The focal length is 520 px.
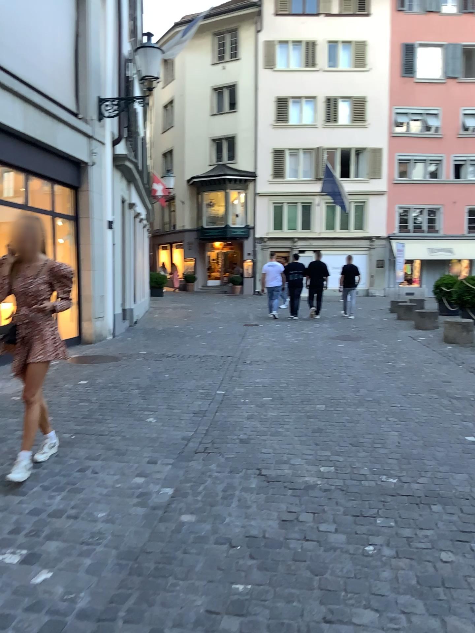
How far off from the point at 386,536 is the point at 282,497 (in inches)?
26.5

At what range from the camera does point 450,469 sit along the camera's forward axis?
342 cm

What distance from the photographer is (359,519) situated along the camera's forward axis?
9.06ft

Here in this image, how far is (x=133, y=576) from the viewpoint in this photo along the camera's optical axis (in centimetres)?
229

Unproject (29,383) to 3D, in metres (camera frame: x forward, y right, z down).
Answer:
(3.43, -1.35, 0.48)

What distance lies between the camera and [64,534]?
2648 millimetres

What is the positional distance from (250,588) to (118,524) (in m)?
0.88

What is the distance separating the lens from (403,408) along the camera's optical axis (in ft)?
15.8

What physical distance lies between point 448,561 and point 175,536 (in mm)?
1285

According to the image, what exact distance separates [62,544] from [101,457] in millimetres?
1140

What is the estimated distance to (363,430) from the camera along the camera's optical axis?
13.9 feet

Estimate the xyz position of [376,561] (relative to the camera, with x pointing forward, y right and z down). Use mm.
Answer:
(2363, 629, 1135)

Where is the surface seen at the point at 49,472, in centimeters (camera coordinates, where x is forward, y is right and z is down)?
(341, -122, 106)

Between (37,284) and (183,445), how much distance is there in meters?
1.59

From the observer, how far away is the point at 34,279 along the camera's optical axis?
346 cm

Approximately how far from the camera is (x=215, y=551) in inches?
97.9

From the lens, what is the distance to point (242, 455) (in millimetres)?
3758
